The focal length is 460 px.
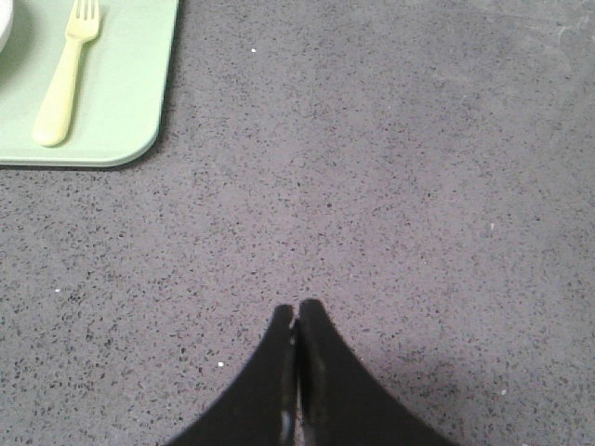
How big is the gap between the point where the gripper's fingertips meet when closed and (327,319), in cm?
1.7

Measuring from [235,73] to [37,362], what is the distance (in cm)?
25.1

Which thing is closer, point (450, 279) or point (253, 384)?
point (253, 384)

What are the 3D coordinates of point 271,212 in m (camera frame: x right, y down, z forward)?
(-0.016, 0.000, 0.310)

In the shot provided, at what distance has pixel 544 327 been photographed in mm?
282

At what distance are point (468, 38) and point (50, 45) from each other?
0.364 m

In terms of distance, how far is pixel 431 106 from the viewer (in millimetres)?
377

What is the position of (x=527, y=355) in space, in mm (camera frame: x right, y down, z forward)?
(137, 84, 272)

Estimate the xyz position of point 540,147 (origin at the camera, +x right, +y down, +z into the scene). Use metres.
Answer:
(0.193, -0.051, 0.362)

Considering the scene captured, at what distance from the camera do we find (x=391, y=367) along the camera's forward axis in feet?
0.859

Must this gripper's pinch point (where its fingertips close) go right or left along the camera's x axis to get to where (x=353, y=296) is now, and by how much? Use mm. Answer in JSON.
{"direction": "right", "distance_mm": 33}

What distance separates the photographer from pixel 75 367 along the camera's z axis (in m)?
0.248

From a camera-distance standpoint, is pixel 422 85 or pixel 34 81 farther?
pixel 422 85

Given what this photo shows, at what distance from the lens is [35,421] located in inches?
9.17

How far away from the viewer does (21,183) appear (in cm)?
30.5

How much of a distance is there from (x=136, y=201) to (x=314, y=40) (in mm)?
217

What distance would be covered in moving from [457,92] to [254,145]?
0.598ft

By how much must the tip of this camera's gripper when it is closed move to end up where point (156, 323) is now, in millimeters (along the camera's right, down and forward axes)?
(-82, 32, 147)

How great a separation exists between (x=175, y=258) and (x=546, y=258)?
24.3 cm

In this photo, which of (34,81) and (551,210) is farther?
(34,81)

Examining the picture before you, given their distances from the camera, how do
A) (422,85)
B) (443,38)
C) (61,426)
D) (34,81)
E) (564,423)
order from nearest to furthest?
(61,426) → (564,423) → (34,81) → (422,85) → (443,38)

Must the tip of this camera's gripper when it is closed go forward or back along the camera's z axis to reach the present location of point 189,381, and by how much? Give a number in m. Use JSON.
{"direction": "forward", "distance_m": 0.132}

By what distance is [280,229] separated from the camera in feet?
0.995

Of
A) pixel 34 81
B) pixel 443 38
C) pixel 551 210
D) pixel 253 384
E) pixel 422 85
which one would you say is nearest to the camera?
pixel 253 384

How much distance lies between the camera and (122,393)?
0.798 feet

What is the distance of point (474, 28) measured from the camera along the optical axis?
0.438 metres

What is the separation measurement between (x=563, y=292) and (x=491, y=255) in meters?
0.048
